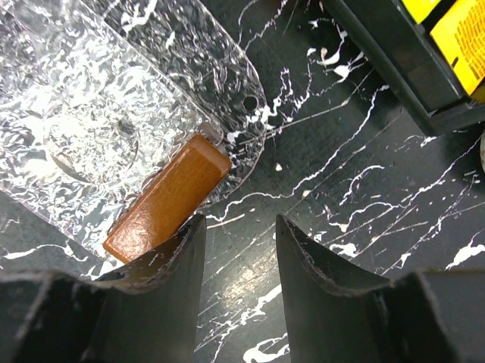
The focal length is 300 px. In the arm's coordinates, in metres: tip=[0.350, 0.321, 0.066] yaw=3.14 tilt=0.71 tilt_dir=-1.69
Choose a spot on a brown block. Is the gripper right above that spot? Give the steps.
Brown block: pixel (198, 168)
Spot straight below the gripper: (235, 200)
Offset right in the image: about -0.020 m
Offset up in the image: about 0.028 m
Image right, in the arm's axes = (cos(yaw), sin(yaw)) = (cos(3.14), sin(3.14)) = (-1.000, 0.002)
Image up, in the arm's axes = (-sin(yaw), cos(yaw)) = (-0.002, -1.000)
Move = offset right * image right + offset up * image up = -0.020 * (-1.000, 0.002) + 0.028 * (-0.002, -1.000) = (0.020, -0.028) m
New position = tip + move = (0.350, 0.321) + (0.020, -0.028) = (0.370, 0.293) m
Distance to move = sqrt(0.020^2 + (-0.028)^2) = 0.034 m
Lined up (within 0.02 m)? 0.034 >= 0.02, so no
